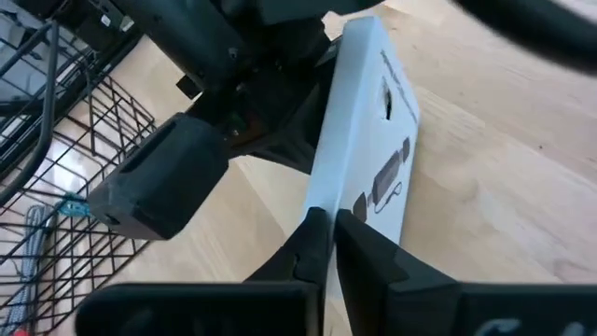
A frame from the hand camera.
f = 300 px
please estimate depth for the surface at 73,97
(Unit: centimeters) 48.3 cm.
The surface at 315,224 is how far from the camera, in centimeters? 9.0 cm.
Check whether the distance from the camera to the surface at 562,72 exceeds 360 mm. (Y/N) N.
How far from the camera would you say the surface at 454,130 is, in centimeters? 17.9 cm.
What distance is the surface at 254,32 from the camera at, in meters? 0.114 m.
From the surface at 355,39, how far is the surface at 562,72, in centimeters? 12.5 cm.
